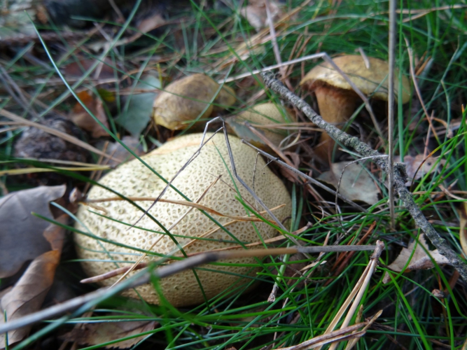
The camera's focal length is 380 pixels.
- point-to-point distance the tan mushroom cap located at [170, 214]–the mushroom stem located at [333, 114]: 8.7 centimeters
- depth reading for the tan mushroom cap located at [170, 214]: 12.9 centimeters
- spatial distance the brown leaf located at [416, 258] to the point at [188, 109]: 10.7 centimeters
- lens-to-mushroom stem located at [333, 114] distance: 16.9 centimeters
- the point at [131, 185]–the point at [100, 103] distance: 7.3 centimeters
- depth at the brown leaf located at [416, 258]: 12.0 centimeters
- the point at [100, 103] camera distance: 19.7 centimeters
